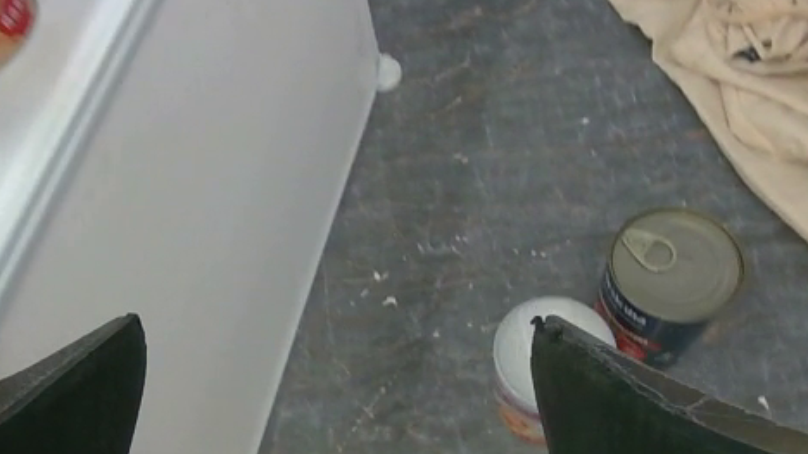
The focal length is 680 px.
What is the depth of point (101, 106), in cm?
27.3
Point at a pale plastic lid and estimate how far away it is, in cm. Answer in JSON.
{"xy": [513, 337], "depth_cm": 38.2}
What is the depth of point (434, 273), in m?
0.540
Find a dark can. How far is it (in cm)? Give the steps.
Position in the image: (675, 268)
Edges: (615, 238), (709, 320)
Size in pixels = √((709 - 615)² + (320 - 238)²) = 125 px
Actual size ≈ 7.0 cm
Distance = focal length · actual size / size in pixels = 680 · 7.0 / 125 = 38.1 cm
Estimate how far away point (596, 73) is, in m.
0.589
